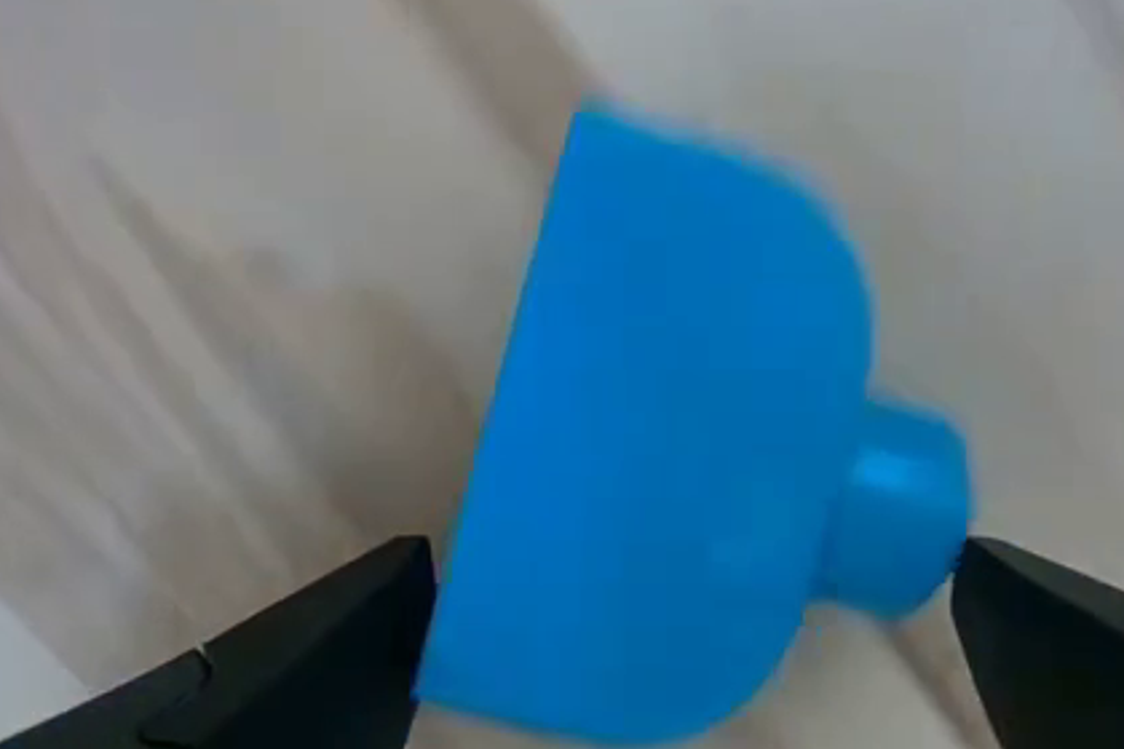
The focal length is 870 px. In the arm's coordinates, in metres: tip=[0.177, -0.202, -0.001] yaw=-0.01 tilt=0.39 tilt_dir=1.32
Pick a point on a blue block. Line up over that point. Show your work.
Blue block: at (667, 440)
Spot straight below the gripper: (709, 581)
Offset right in the picture ≈ -0.008 m
Offset up in the picture ≈ 0.017 m
Picture right, in the arm's axes = (cos(yaw), sin(yaw)) = (cos(-0.01), sin(-0.01)) = (1.000, -0.010)
Picture up, in the arm's axes = (-sin(yaw), cos(yaw)) = (0.010, 1.000)
Move = offset right * picture right + offset up * picture up = -0.008 * (1.000, -0.010) + 0.017 * (0.010, 1.000) = (-0.008, 0.017) m
Target = tip + move = (0.177, -0.202) + (-0.008, 0.017) = (0.169, -0.185) m
Distance to move = sqrt((-0.008)^2 + 0.017^2) = 0.019 m
Lined up before moving (within 0.02 m)? 0.019 < 0.02, so yes
